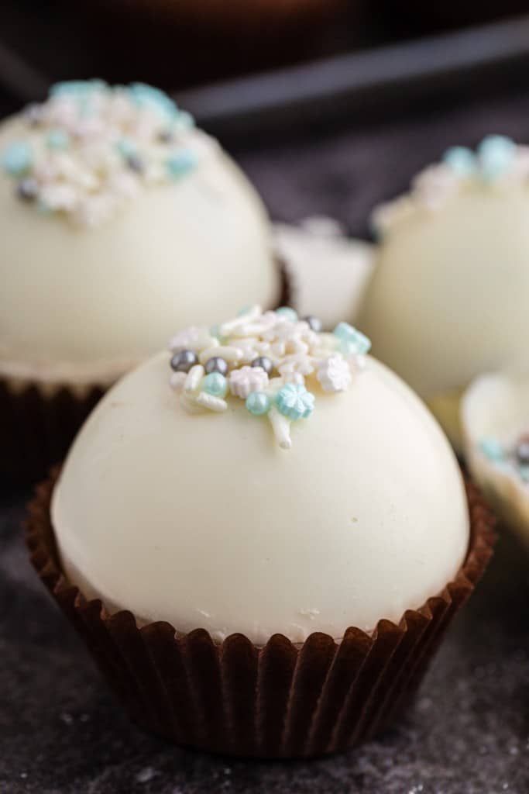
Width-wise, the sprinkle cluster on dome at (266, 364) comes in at 2.9 cm.
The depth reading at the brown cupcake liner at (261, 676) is 24.9 cm.
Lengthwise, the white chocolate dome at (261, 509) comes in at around 6.0 cm.
